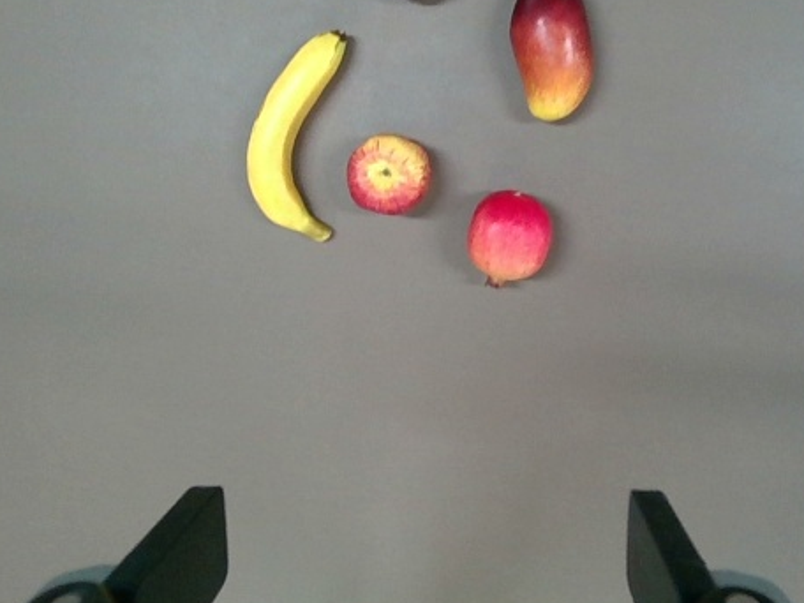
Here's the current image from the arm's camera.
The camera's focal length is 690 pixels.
Question: need to line the fingers up with the apple at <390, 166>, which way, left or right?
Answer: left

Question: What vertical jog, in the end effector's frame, puts the fingertips in line with the apple at <390, 166> in centimeters?
Answer: 11.0 cm up

Question: How far must I push the gripper forward so the fingertips line up with the apple at <390, 166> in centimeters?
Answer: 43.2 cm

